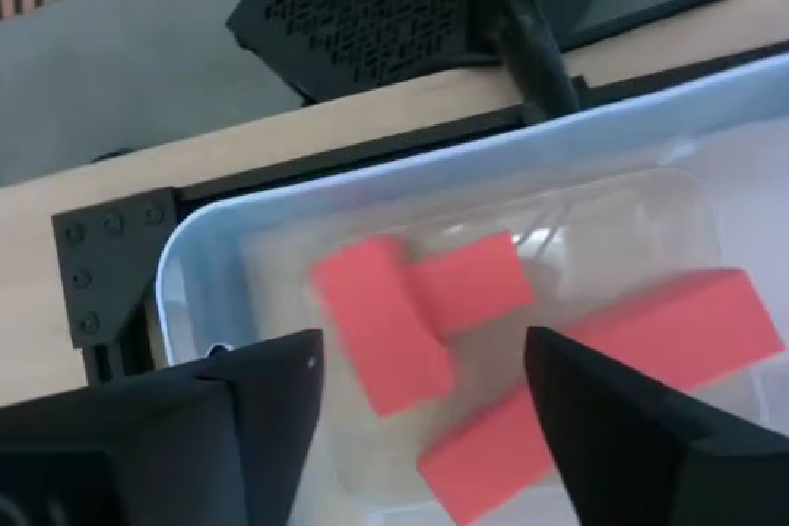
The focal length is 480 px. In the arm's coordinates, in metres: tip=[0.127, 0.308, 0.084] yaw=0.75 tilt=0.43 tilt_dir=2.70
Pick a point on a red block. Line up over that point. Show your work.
Red block: pixel (472, 285)
Spot straight below the gripper: (441, 327)
Gap right in the picture ≈ 0.012 m
Gap up in the picture ≈ 0.016 m
Picture right, in the arm's axes = (cos(yaw), sin(yaw)) = (cos(0.75), sin(0.75)) = (0.732, 0.682)
Picture up, in the arm's axes = (-sin(yaw), cos(yaw)) = (-0.682, 0.732)
Move = gap right × picture right + gap up × picture up = 0.012 × (0.732, 0.682) + 0.016 × (-0.682, 0.732) = (-0.002, 0.020) m
Goal = tip + move = (0.127, 0.308) + (-0.002, 0.020) = (0.125, 0.328) m
Length of the move = √((-0.002)² + 0.020²) = 0.02010 m
Lined up already (within 0.02 m)? 0.02010 ≥ 0.02, so no
